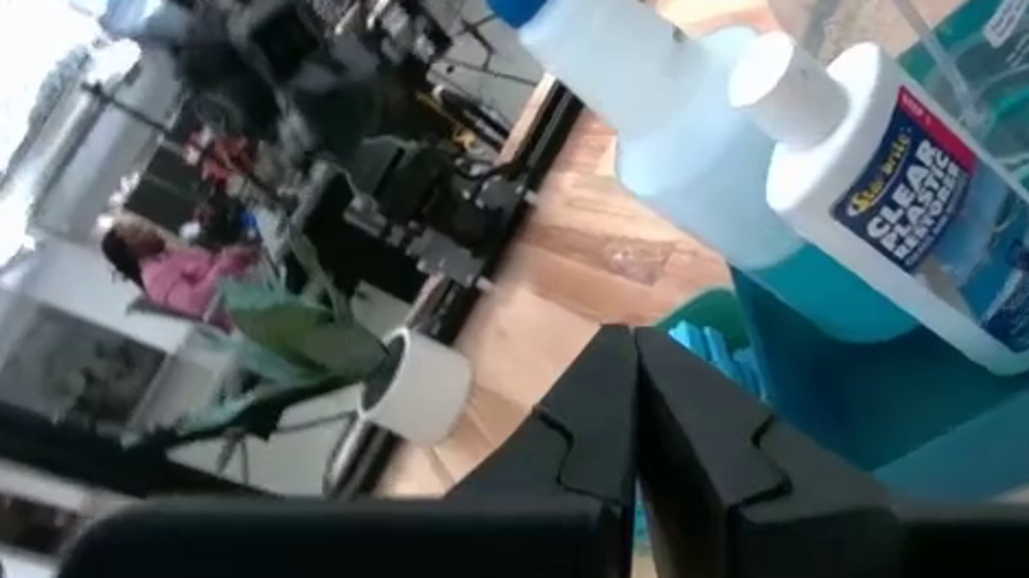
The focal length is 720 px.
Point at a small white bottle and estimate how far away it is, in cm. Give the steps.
Pixel: (889, 189)
Edge pixels: (839, 261), (967, 132)
Size in the image = √((967 - 839)² + (261 - 132)²) = 182 px
True size ≈ 6.4 cm
Depth = focal length × true size / size in the image = 720 × 6.4 / 182 = 25.3 cm
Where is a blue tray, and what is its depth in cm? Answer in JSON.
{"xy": [957, 434], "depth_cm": 23.5}
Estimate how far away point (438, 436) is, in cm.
68.4
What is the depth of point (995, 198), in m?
0.25
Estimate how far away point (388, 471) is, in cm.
74.8
